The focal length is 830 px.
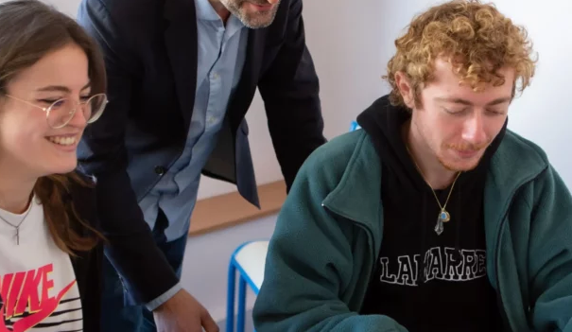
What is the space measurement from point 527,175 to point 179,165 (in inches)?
28.9

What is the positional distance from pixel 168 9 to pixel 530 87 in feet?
2.83

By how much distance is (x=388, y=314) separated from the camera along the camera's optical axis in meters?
1.45

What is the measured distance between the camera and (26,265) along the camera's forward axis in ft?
4.25

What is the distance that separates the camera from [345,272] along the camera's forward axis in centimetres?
138

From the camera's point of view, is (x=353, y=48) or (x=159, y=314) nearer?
(x=159, y=314)

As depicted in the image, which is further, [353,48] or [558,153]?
[353,48]

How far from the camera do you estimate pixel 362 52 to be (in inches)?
100

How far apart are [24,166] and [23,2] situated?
25 cm

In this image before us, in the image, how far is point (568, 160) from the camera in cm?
181

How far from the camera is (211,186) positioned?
2848 mm

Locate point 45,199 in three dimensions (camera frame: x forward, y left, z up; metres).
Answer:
(1.35, 0.38, -0.05)

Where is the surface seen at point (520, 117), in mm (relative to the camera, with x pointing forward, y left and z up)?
(1945, -561, 115)

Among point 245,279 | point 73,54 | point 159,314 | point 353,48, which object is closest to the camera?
point 73,54

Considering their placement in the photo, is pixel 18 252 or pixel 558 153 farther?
pixel 558 153

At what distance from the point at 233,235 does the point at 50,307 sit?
55.1 inches

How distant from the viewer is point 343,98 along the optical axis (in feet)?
8.82

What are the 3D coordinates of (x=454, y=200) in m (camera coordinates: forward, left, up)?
(1.44, -0.30, -0.06)

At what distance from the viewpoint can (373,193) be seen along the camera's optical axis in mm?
1405

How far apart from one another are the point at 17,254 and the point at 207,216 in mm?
1421

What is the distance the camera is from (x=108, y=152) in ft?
5.03

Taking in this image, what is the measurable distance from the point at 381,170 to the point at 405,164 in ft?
0.14

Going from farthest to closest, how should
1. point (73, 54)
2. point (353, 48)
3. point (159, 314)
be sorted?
point (353, 48) > point (159, 314) > point (73, 54)
